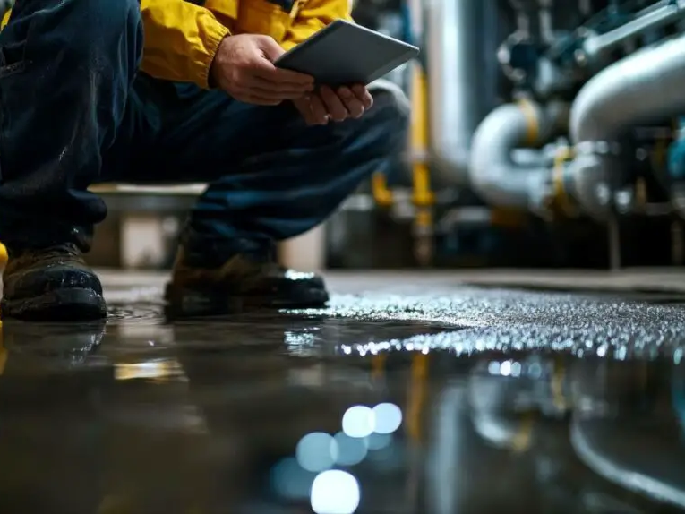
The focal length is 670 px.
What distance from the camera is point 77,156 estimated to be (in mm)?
761

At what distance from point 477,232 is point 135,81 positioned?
218 cm

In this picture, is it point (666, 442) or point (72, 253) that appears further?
point (72, 253)

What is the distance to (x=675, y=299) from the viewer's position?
3.42 feet

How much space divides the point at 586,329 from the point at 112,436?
1.56 feet

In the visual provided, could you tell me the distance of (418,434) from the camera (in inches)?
11.9

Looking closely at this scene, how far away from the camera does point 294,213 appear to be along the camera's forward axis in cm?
108

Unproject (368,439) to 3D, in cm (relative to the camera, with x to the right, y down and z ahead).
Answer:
(1, 8, 30)

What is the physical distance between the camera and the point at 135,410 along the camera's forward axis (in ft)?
1.09

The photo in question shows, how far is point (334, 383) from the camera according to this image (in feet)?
1.30

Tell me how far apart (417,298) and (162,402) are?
0.75 m

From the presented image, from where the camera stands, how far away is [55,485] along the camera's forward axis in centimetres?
24

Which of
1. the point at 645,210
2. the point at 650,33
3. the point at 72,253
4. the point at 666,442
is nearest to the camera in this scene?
the point at 666,442

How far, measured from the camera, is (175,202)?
2.97m

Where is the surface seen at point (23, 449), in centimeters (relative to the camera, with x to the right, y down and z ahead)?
(-13, 8, 28)

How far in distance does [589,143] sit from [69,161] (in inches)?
65.5

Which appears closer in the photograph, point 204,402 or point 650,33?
point 204,402

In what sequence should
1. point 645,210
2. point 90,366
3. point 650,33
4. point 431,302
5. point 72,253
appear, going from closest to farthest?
point 90,366
point 72,253
point 431,302
point 650,33
point 645,210

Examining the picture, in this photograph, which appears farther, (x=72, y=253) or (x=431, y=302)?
(x=431, y=302)

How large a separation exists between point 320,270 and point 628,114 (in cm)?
136

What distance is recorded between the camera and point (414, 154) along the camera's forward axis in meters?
2.84

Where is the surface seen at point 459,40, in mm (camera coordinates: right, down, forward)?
(475, -878, 2766)

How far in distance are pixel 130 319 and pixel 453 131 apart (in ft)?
7.18
